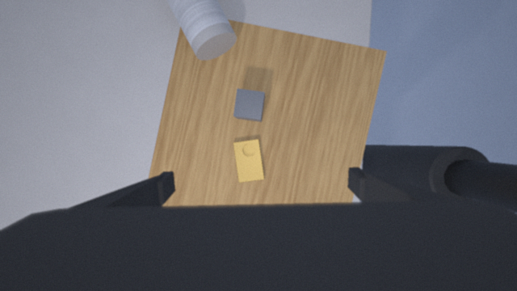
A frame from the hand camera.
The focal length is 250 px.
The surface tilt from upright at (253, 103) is 90 deg.
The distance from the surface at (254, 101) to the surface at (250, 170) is 106 mm.
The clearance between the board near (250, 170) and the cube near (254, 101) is 27 mm.
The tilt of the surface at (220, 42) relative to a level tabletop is 90 deg.
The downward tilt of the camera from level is 87 deg.
